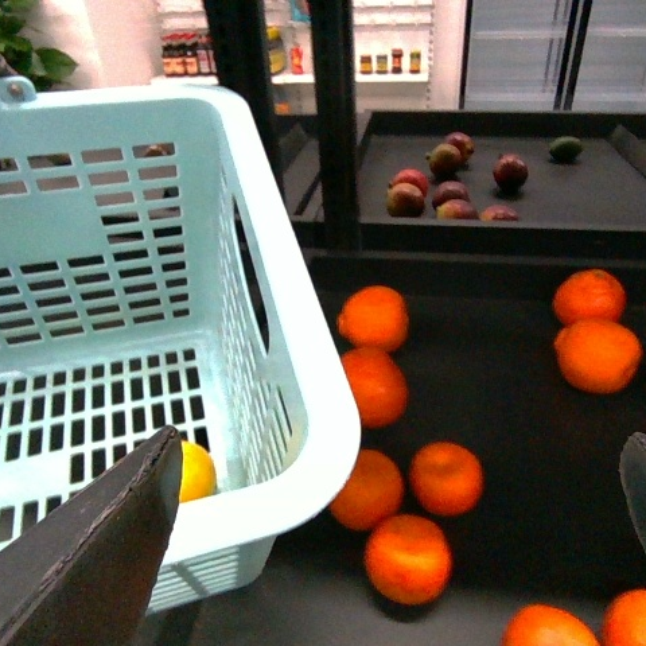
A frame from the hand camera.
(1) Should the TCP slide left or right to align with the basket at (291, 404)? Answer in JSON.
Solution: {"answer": "left"}
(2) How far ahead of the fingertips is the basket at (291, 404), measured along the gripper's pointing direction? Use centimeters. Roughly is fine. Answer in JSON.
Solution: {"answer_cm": 8}
